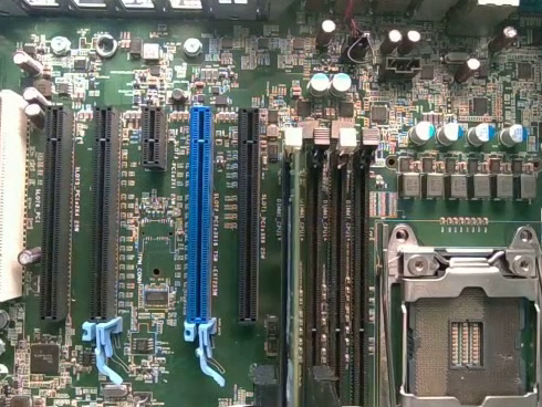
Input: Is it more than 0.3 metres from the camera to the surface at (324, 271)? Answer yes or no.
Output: no
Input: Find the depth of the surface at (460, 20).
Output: 0.187 metres
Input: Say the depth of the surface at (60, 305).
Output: 0.179 metres
